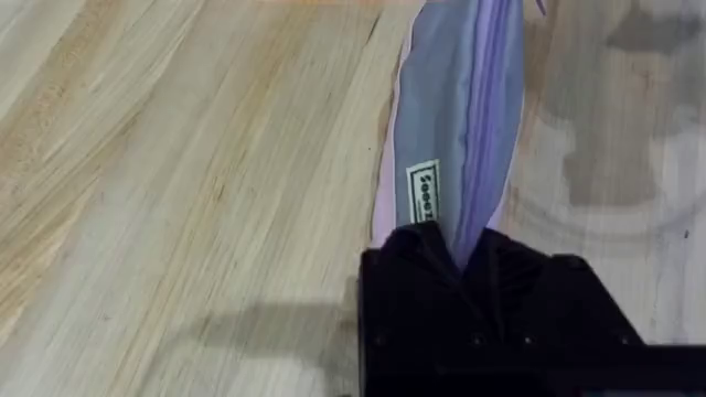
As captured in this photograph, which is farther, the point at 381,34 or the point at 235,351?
the point at 381,34

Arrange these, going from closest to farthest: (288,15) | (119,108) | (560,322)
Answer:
(560,322), (119,108), (288,15)

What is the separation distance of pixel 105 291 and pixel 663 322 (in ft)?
1.129

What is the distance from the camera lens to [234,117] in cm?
29.0

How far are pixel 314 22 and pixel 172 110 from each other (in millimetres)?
129

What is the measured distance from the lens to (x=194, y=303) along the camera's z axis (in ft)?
0.813

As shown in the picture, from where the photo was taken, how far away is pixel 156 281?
0.827ft

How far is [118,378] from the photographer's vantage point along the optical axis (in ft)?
0.766

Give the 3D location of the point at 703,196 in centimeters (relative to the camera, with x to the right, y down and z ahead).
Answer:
(24.0, -0.4, 27.2)

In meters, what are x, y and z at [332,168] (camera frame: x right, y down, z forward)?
(-0.012, -0.024, 0.278)

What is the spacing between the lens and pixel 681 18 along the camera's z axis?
1.056ft

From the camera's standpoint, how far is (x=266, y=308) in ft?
0.810

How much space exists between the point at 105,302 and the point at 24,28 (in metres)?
0.236

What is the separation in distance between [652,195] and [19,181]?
431 millimetres

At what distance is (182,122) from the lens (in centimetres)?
28.9

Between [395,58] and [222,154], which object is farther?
[395,58]

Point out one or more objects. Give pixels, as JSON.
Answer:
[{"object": "pouch fabric", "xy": [451, 154]}]

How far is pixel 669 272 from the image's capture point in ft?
0.836
